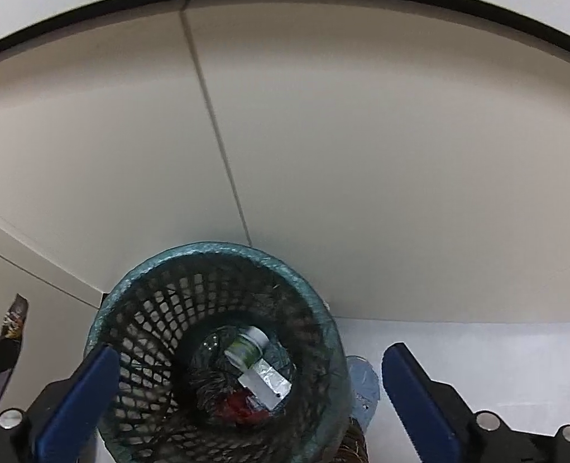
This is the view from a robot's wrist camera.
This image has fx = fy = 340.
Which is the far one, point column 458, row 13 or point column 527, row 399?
point column 527, row 399
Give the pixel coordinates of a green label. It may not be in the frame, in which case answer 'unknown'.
column 247, row 347
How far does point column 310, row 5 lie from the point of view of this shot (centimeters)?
14.4
